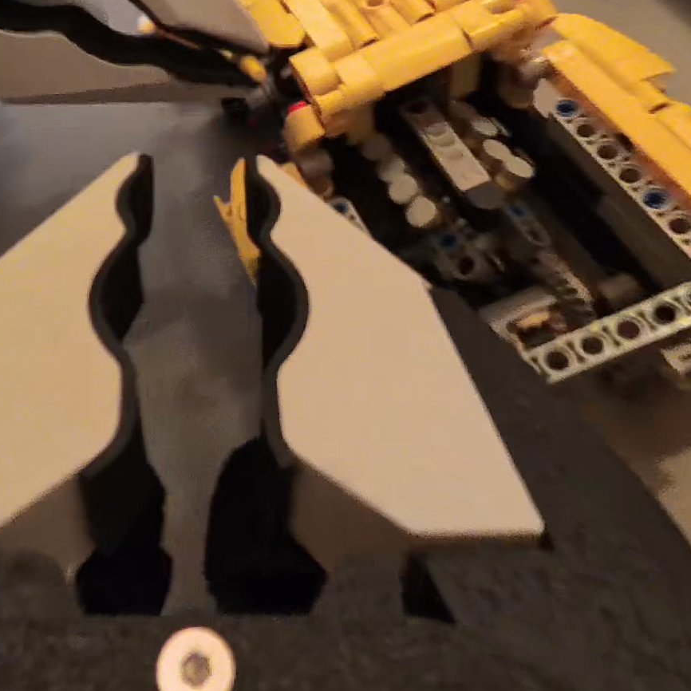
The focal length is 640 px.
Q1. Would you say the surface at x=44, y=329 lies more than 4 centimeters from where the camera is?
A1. yes

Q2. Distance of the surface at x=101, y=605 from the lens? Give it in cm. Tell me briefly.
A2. Estimated at 18.0 centimeters.

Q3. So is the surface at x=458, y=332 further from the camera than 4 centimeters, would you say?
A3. yes

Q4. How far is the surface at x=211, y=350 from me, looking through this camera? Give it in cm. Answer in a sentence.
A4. I'd say 20.5 centimeters.

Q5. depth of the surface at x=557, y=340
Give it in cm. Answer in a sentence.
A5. It's roughly 16.5 centimeters from the lens.

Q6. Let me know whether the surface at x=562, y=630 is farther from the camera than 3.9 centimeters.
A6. yes

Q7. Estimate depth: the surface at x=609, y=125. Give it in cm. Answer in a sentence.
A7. I'd say 16.9 centimeters.

